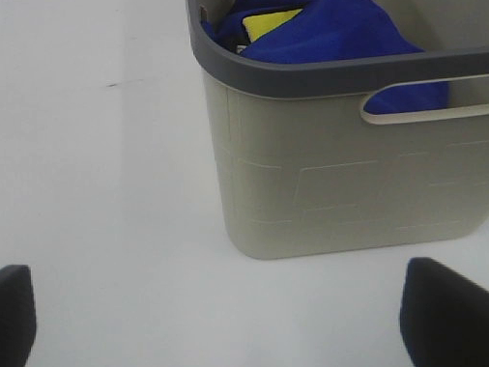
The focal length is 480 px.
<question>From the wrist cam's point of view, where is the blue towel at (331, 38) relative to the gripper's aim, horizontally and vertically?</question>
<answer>0.114 metres right and 0.028 metres up</answer>
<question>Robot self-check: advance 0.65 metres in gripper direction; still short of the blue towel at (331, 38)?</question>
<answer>No</answer>
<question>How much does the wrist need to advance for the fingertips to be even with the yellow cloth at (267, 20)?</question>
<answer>0.407 metres</answer>
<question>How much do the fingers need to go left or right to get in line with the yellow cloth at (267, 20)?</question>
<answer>0.061 metres right</answer>
